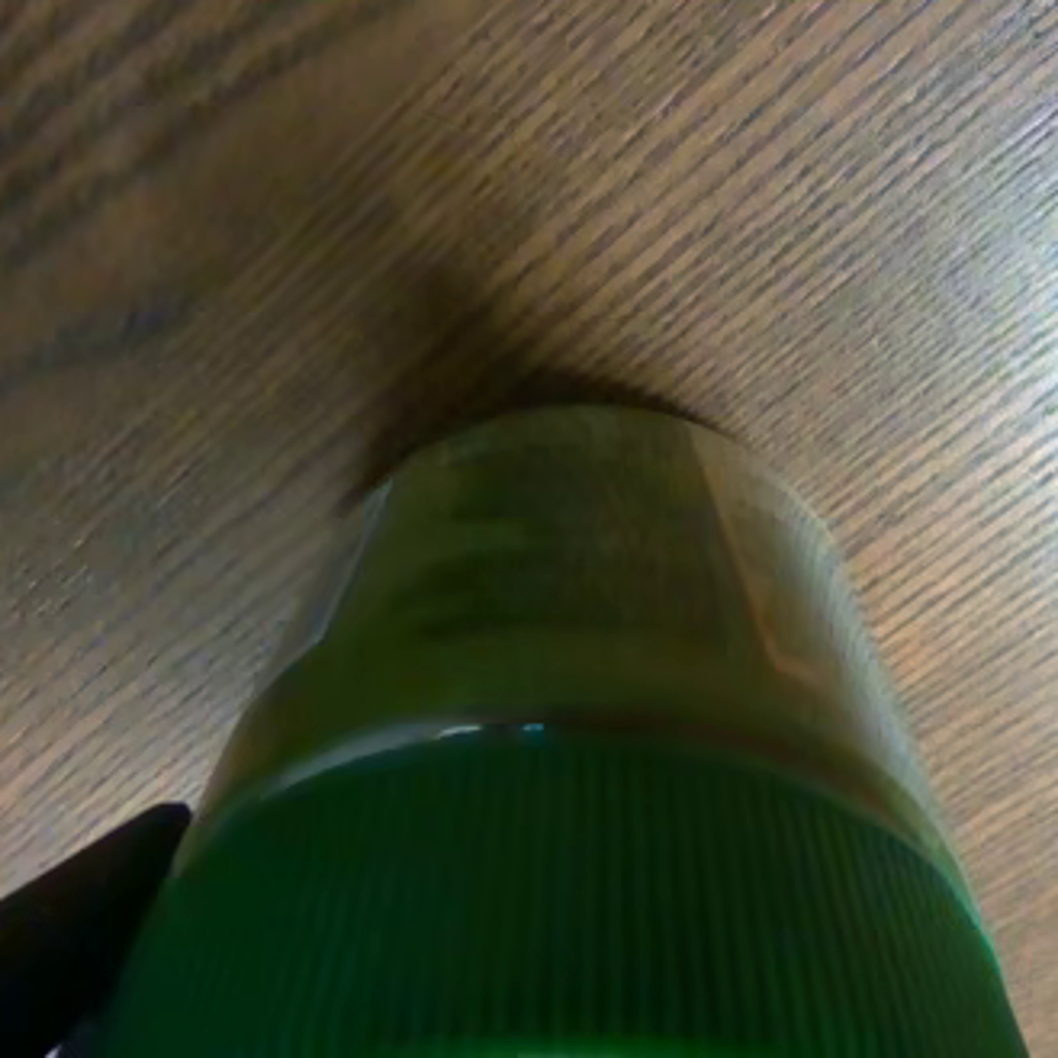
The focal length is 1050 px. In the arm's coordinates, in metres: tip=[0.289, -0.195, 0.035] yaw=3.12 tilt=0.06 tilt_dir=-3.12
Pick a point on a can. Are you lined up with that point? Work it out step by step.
Can: pixel (567, 837)
Going straight down, the gripper lands at: (644, 600)
Gap right in the picture ≈ -0.007 m
Gap up in the picture ≈ 0.026 m, ignoring height (the point only appears below the landing spot because of the viewpoint)
Picture right, in the arm's axes = (cos(yaw), sin(yaw)) = (cos(3.12), sin(3.12)) = (-1.000, 0.022)
Picture up, in the arm's axes = (-sin(yaw), cos(yaw)) = (-0.022, -1.000)
Move = gap right · picture right + gap up · picture up = -0.007 · (-1.000, 0.022) + 0.026 · (-0.022, -1.000) = (0.006, -0.026) m
Target = tip + move = (0.289, -0.195) + (0.006, -0.026) = (0.295, -0.221) m
Length of the move = √(0.006² + (-0.026)²) = 0.027 m
Lined up (within 0.02 m)? 0.027 ≥ 0.02, so no
